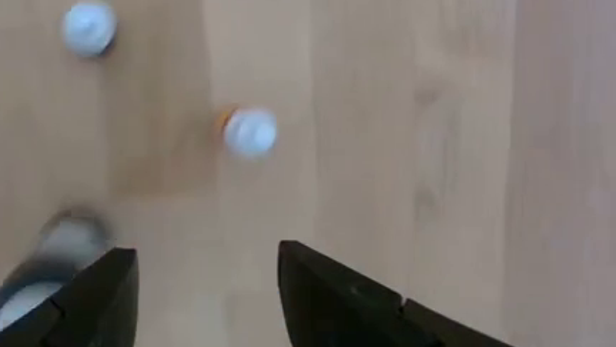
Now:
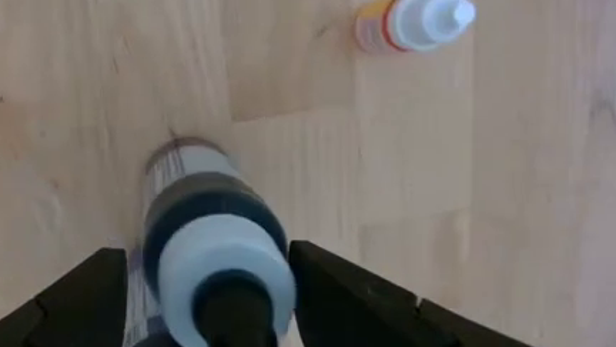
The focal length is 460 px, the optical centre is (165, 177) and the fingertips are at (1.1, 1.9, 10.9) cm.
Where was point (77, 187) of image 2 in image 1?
out of view
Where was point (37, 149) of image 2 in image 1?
out of view
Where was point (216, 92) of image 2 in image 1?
[98, 174]
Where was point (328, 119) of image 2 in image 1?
[194, 200]
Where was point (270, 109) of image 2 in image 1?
[144, 190]
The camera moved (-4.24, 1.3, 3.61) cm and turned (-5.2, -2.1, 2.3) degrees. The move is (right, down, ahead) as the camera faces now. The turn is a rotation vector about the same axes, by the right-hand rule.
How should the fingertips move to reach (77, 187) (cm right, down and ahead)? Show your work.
Same point in image 1: out of view, so can't triangulate
Estimated depth: about 18.3 cm
Right of the camera = (x - centre x) * depth / focal length = (77 - 165) * 18.3 / 460 = -3.5 cm
Down from the camera = (y - centre y) * depth / focal length = (187 - 177) * 18.3 / 460 = 0.4 cm
Offset = (right, down, depth) - fingertips = (-3.5, 0.4, 18.3) - (1.1, 1.9, 10.9) = (-4.6, -1.5, 7.4) cm
Is that point where the fingertips would close? no
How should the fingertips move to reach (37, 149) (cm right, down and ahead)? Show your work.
Same point in image 1: out of view, so can't triangulate
Estimated depth: about 17.8 cm
Right of the camera = (x - centre x) * depth / focal length = (37 - 165) * 17.8 / 460 = -5.0 cm
Down from the camera = (y - centre y) * depth / focal length = (149 - 177) * 17.8 / 460 = -1.1 cm
Offset = (right, down, depth) - fingertips = (-5.0, -1.1, 17.8) - (1.1, 1.9, 10.9) = (-6.1, -3.0, 6.9) cm
Is that point where the fingertips would close? no
